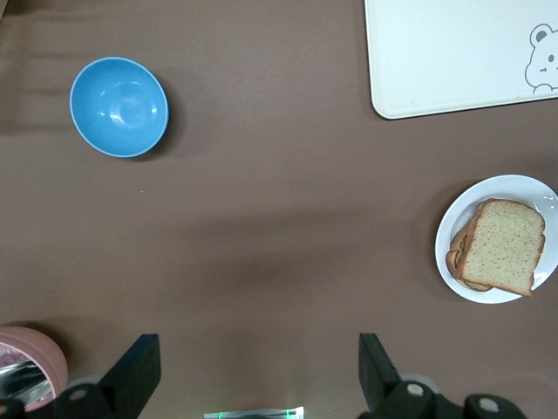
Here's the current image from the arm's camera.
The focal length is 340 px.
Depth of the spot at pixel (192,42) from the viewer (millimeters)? Approximately 500 millimeters
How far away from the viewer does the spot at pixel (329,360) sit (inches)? Approximately 25 inches
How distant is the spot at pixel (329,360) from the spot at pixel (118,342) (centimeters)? Approximately 38 centimeters
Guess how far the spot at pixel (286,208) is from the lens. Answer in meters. Approximately 0.56 meters
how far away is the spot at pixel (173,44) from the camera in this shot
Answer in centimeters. Approximately 50 centimeters
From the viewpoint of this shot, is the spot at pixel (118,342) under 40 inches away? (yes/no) Yes
